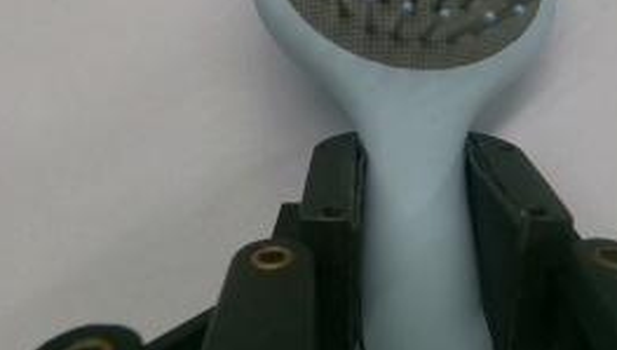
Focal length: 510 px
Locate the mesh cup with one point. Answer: no mesh cup in view
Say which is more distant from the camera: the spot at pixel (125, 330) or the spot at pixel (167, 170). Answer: spot at pixel (167, 170)
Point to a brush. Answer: (416, 102)
